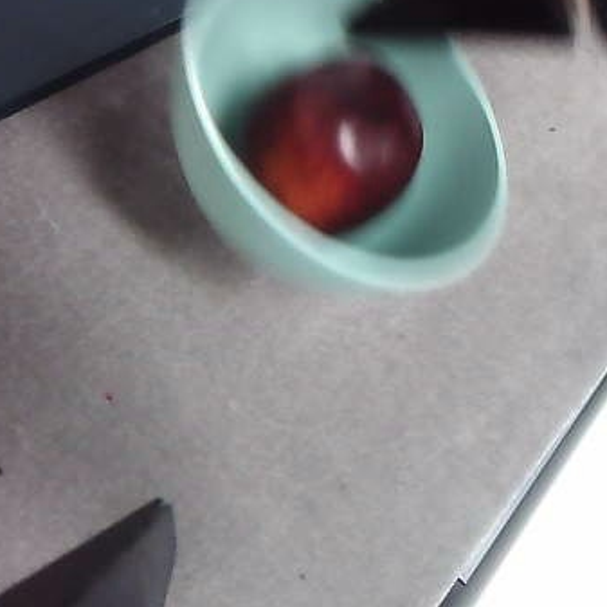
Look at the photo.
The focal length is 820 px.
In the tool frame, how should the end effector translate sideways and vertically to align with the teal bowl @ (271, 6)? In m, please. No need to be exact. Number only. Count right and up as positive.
-0.06, 0.07
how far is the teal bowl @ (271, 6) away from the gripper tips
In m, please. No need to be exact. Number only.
0.23
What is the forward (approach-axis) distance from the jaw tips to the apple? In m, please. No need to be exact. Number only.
0.19
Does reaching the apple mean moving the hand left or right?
left
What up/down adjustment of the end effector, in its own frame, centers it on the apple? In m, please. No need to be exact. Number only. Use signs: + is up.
0.03
